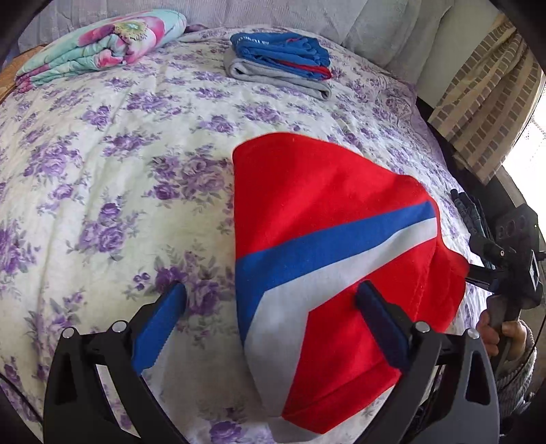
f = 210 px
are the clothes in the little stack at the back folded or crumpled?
folded

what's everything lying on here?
it's all on a bed with a white sheet covered in purple flowers.

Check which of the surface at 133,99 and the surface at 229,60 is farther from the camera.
The surface at 229,60

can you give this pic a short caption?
robot gripper reaching for a striped garment

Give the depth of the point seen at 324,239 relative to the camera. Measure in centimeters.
Roughly 10.8 cm

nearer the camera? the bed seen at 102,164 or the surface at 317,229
The surface at 317,229

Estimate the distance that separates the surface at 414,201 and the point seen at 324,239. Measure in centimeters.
Roughly 9.5 cm

